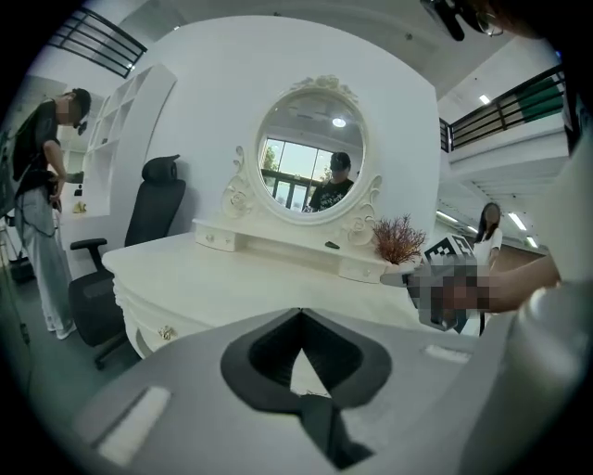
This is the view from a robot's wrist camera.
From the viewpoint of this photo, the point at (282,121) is 508 mm away.
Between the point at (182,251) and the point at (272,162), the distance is 482 mm.
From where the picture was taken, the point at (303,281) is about 388 mm away.
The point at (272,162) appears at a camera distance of 547 mm.
